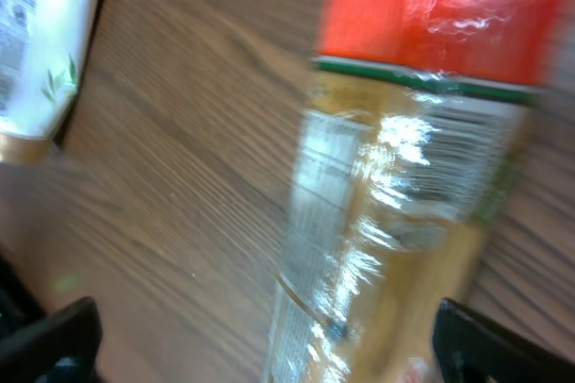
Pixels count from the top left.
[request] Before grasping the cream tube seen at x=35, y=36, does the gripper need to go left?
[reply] Yes.
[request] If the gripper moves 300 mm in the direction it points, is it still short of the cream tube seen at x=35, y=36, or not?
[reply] No.
